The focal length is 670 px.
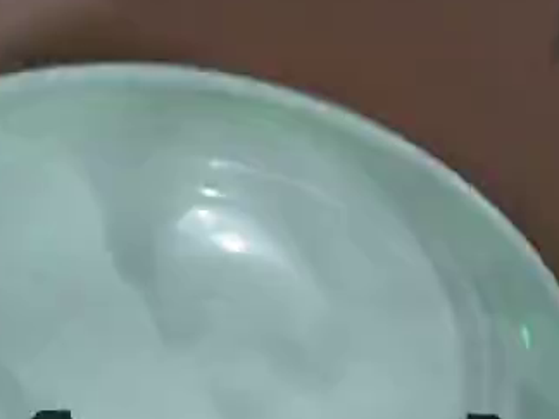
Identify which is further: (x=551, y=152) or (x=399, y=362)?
(x=399, y=362)

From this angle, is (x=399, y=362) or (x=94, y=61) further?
(x=399, y=362)

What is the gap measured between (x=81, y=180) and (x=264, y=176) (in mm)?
42

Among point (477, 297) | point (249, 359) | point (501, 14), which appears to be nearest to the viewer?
point (501, 14)

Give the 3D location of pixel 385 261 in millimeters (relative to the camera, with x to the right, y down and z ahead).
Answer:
(25, 12, 156)

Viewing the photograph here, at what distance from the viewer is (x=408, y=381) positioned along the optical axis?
17.4cm

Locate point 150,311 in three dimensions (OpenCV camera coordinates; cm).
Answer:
(-3.3, 2.6, 17.2)

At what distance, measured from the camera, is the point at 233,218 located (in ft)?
0.508

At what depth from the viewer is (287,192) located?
149 mm

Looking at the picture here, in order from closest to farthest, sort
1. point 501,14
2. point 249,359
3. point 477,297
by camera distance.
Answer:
point 501,14 < point 477,297 < point 249,359

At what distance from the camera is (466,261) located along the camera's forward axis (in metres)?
0.150

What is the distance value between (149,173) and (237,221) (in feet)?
0.074

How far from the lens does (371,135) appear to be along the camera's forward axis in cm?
13.3

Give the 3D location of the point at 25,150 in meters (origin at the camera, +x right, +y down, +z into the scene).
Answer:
(-0.056, -0.013, 0.149)

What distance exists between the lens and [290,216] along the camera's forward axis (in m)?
0.153

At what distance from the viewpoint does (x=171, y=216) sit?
15.6cm

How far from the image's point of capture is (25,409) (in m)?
0.191

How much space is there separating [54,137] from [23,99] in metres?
0.011

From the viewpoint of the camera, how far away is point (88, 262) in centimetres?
16.7

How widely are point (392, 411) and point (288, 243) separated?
0.059m

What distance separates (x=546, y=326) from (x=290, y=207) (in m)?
0.064

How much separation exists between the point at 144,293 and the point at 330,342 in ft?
0.160

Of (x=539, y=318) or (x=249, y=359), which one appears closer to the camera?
(x=539, y=318)
